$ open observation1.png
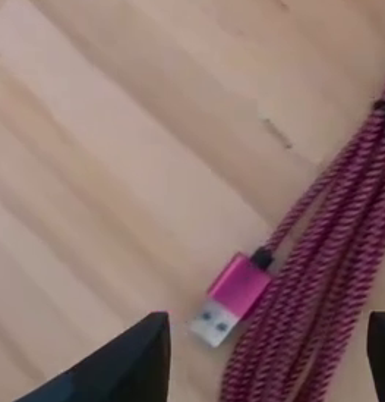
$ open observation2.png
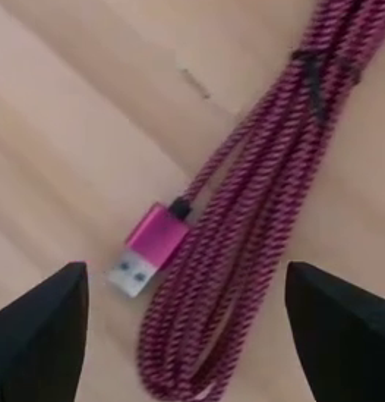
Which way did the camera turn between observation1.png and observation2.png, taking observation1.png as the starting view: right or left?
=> right
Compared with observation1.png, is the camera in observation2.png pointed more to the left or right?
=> right
